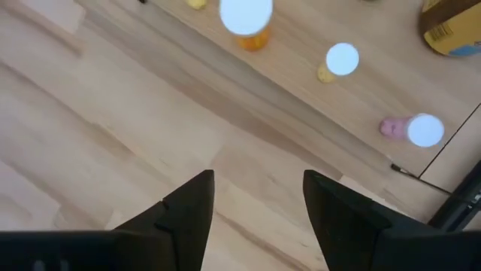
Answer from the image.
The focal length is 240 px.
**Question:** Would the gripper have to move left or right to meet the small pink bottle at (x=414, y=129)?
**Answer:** right

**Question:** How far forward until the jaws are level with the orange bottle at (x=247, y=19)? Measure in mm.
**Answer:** 133 millimetres

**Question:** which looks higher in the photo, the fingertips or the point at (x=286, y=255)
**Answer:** the fingertips

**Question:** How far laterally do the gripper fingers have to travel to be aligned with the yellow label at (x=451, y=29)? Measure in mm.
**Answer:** 172 millimetres to the right

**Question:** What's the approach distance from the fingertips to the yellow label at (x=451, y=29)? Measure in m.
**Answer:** 0.130 metres

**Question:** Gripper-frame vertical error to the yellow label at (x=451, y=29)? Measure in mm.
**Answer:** 70 millimetres up

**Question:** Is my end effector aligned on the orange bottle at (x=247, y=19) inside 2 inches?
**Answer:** nope

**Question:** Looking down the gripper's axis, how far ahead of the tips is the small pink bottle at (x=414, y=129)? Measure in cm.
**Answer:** 9.4 centimetres

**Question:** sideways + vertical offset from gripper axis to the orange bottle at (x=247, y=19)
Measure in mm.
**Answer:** 2 millimetres to the left and 78 millimetres up

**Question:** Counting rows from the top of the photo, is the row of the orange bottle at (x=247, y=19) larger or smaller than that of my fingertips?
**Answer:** smaller

